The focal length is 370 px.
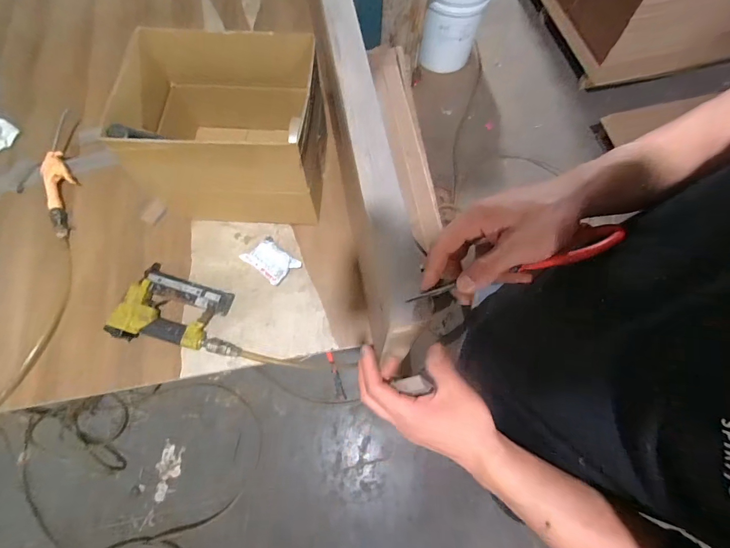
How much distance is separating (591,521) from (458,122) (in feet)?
5.50

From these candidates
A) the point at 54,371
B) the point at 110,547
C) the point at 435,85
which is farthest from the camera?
the point at 435,85

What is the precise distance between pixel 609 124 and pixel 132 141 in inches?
71.40

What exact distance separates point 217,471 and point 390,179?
4.061 ft

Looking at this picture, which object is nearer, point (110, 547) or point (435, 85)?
point (110, 547)

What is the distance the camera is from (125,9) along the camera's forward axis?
0.96m

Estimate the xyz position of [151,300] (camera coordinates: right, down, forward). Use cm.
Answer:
(-39.8, 4.9, 68.8)

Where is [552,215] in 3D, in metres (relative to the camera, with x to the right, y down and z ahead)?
(0.155, -0.049, 0.306)

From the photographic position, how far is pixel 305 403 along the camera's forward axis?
1.28 m

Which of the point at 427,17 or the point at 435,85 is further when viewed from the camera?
the point at 435,85

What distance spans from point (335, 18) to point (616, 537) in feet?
2.03

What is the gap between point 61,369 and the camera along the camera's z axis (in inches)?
25.20

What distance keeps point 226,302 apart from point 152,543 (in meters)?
0.93

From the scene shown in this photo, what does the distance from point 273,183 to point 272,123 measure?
272 mm

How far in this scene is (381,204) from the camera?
0.39 meters

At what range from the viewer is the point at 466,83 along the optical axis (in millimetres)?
1726

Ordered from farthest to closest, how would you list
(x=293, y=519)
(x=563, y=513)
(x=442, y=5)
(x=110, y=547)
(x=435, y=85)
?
(x=435, y=85)
(x=442, y=5)
(x=293, y=519)
(x=110, y=547)
(x=563, y=513)

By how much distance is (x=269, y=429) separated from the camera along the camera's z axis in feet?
4.21

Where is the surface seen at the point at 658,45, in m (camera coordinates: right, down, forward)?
(1.319, -1.026, 1.657)

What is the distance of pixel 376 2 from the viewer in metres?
1.35

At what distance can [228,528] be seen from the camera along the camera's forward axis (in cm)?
119.7

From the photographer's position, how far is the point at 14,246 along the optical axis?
82.1 centimetres

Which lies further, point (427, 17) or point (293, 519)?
point (427, 17)
